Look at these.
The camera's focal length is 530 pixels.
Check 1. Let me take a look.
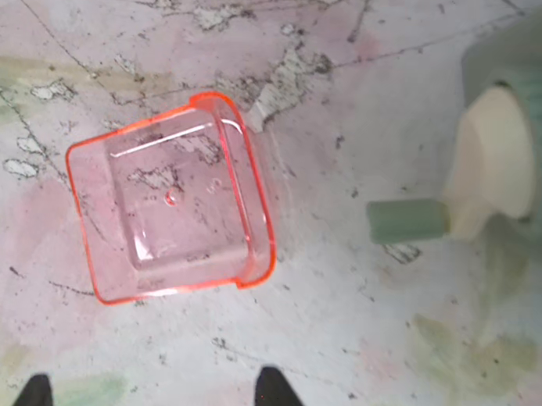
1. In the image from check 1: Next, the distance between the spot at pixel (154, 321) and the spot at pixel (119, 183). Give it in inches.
1.9
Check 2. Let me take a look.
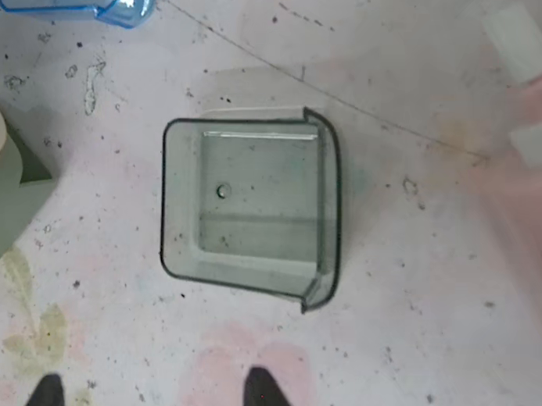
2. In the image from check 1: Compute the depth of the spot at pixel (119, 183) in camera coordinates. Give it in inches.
7.7
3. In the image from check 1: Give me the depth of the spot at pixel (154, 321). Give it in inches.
7.9
